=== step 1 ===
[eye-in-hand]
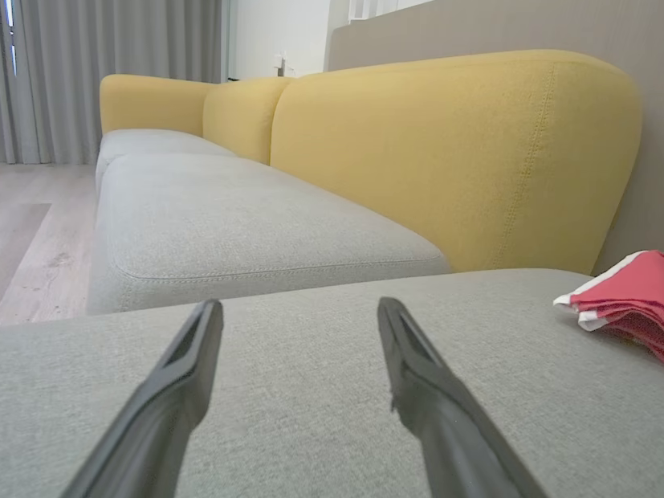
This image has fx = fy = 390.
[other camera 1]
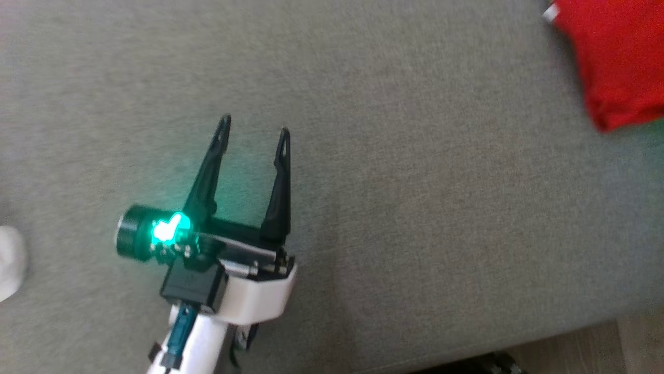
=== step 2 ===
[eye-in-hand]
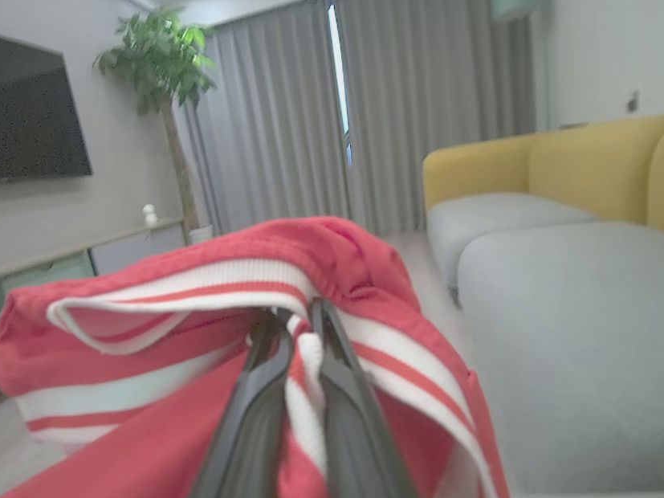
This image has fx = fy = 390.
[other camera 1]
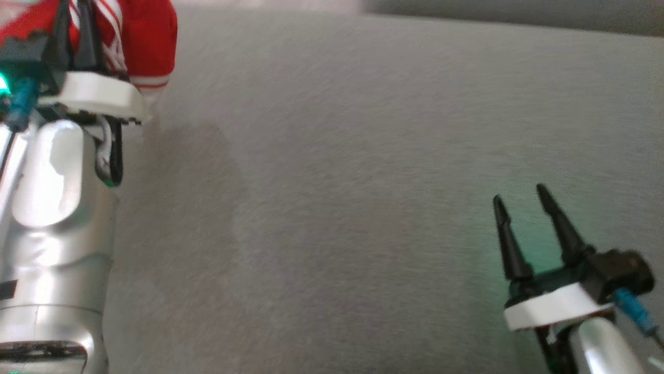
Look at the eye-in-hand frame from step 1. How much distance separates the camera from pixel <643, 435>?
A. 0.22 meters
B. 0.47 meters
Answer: A
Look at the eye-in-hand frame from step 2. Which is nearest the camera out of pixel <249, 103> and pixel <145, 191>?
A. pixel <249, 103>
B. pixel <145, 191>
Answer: B
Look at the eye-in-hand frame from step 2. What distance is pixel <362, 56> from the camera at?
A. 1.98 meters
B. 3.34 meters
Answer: B
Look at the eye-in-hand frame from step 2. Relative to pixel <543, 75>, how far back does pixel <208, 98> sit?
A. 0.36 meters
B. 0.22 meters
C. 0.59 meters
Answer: C
